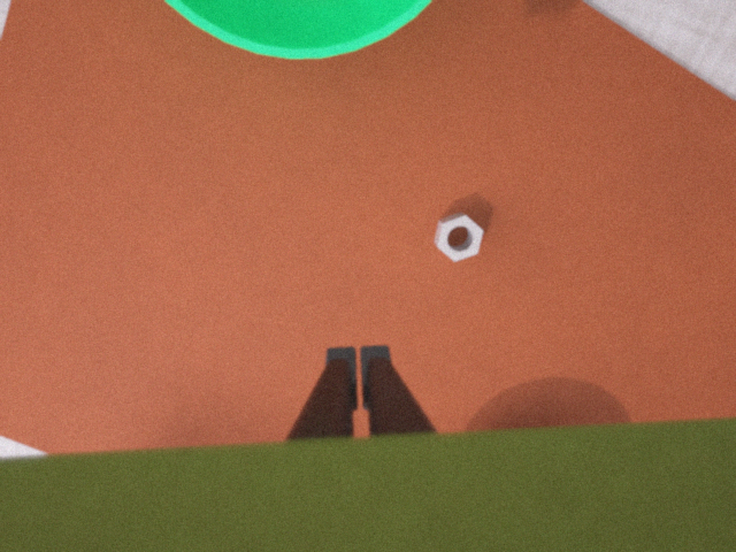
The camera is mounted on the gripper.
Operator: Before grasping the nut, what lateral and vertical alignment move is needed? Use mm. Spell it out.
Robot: Fifty-four millimetres right, five millimetres up
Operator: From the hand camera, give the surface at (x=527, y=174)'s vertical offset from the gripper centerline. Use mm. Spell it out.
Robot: Thirty-seven millimetres up
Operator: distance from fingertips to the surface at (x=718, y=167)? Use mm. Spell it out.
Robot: Two hundred six millimetres
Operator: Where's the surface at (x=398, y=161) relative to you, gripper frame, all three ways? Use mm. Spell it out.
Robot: Twenty-one millimetres right, forty-three millimetres up, one hundred nine millimetres forward
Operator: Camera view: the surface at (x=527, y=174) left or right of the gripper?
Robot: Right
